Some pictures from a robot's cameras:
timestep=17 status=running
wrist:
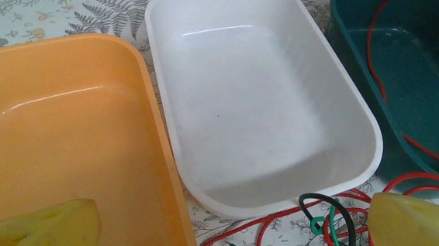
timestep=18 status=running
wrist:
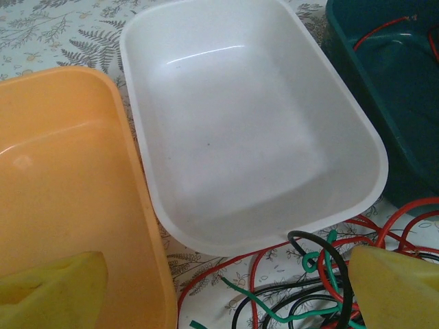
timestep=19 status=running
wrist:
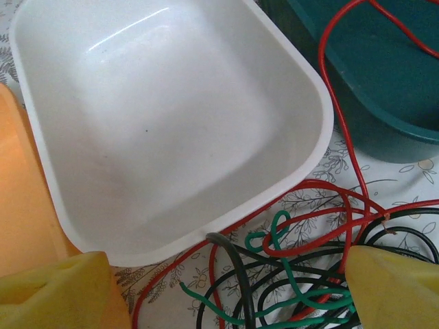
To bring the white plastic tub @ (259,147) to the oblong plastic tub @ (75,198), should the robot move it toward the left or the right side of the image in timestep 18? left
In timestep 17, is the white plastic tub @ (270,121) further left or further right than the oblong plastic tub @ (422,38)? left
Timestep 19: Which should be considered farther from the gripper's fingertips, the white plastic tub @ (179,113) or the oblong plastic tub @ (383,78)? oblong plastic tub
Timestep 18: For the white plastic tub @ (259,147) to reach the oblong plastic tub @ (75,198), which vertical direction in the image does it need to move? down
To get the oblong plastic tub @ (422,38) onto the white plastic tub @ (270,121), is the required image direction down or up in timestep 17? down
